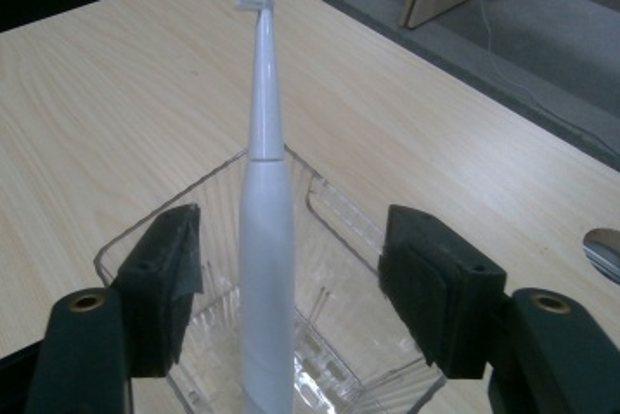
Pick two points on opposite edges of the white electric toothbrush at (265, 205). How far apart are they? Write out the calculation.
True size ≈ 2.0 cm
Opposite edges: (241, 206), (291, 205)
Apparent size = √((291 - 241)² + (206 - 205)²) = 50 px
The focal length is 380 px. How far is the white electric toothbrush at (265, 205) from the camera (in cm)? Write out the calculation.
Distance = focal length × true size / apparent size = 380 × 2.0 / 50 = 15.2 cm
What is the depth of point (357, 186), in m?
0.301
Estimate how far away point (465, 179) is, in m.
0.308
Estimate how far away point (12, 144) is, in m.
0.314
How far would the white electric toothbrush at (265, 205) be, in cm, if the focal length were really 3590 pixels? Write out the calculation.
Distance = focal length × true size / apparent size = 3590 × 2.0 / 50 = 143.6 cm
